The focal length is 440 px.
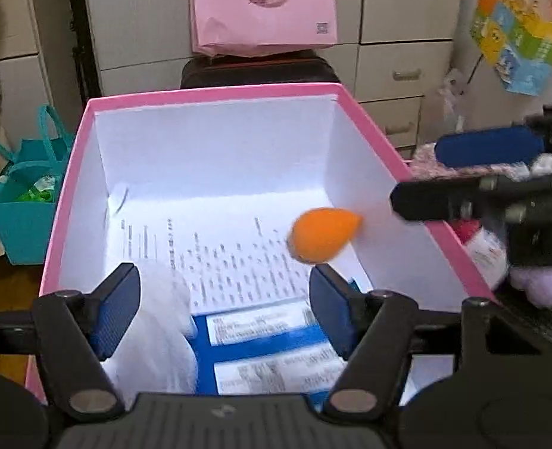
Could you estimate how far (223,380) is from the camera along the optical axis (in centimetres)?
25.3

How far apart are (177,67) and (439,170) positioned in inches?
32.28

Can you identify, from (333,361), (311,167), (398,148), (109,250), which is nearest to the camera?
(333,361)

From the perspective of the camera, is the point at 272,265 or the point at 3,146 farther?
the point at 3,146

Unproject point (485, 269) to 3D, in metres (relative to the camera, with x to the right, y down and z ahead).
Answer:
(0.165, 0.039, 0.324)

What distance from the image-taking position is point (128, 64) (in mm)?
993

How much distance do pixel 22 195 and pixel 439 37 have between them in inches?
48.78

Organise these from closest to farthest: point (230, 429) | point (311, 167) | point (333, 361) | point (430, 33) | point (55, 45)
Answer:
point (230, 429) < point (333, 361) < point (311, 167) < point (55, 45) < point (430, 33)

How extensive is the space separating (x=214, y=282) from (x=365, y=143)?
0.149m

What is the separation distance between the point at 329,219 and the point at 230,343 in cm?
12.0

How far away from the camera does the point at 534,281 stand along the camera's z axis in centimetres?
30.9

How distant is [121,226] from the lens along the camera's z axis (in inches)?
14.16

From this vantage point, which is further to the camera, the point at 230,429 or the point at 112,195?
the point at 112,195

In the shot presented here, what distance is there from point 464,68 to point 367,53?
1.100ft

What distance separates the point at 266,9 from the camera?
2.869 ft

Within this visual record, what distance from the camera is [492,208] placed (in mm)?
137

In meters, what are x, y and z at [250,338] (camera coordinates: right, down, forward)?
(-0.015, 0.072, 0.275)

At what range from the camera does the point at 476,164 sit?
0.681 feet

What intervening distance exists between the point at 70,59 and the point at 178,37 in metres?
0.408

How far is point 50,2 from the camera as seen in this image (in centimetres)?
98.2

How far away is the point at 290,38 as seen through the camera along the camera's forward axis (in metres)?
0.906

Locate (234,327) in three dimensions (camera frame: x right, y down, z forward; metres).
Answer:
(-0.025, 0.066, 0.281)

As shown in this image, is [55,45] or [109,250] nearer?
[109,250]
